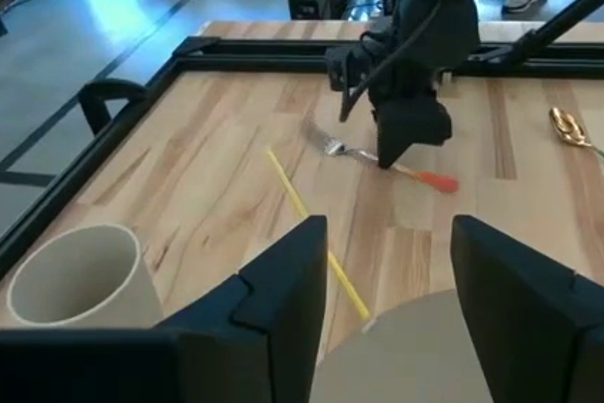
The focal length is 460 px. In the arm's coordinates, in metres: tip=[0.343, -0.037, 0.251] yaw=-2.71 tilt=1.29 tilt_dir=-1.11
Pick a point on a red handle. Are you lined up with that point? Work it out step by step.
Red handle: pixel (437, 182)
Spot straight below the gripper: below the picture
Offset right in the picture ≈ 0.058 m
Offset up in the picture ≈ 0.307 m
Picture right, in the arm's axes = (cos(yaw), sin(yaw)) = (cos(-2.71), sin(-2.71)) = (-0.908, -0.418)
Picture up, in the arm's axes = (-sin(yaw), cos(yaw)) = (0.418, -0.908)
Move = offset right × picture right + offset up × picture up = 0.058 × (-0.908, -0.418) + 0.307 × (0.418, -0.908) = (0.076, -0.303) m
New position = tip + move = (0.343, -0.037) + (0.076, -0.303) = (0.419, -0.340) m
Distance to move = √(0.076² + (-0.303)²) = 0.312 m
Lined up (within 0.02 m)? 0.312 ≥ 0.02, so no
